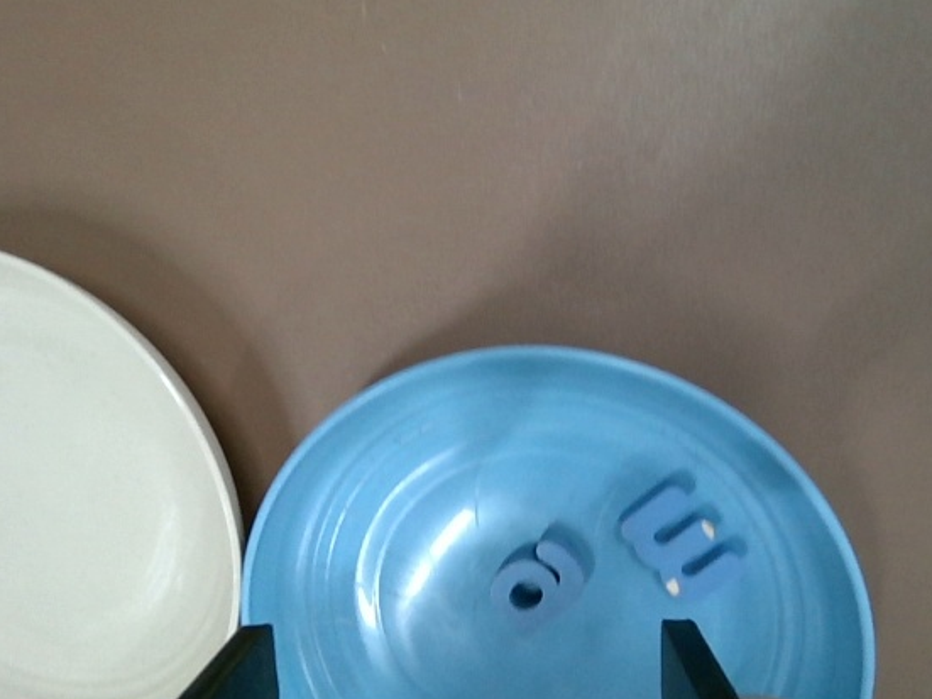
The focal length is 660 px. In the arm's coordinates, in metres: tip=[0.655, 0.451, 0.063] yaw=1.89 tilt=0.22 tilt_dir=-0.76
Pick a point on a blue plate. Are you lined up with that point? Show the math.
Blue plate: at (476, 549)
Where the gripper would land: (511, 533)
Error right in the picture ~ -0.013 m
Error up in the picture ~ -0.006 m
Picture right, in the arm's axes = (cos(yaw), sin(yaw)) = (cos(1.89), sin(1.89)) = (-0.314, 0.949)
Picture up, in the arm's axes = (-sin(yaw), cos(yaw)) = (-0.949, -0.314)
Move = error right * picture right + error up * picture up = -0.013 * (-0.314, 0.949) + (-0.006) * (-0.949, -0.314) = (0.010, -0.010) m
Goal = tip + move = (0.655, 0.451) + (0.010, -0.010) = (0.665, 0.441) m
Distance to move = sqrt(0.010**2 + (-0.010)**2) = 0.014 m
Lined up (within 0.02 m)? 0.014 < 0.02, so yes
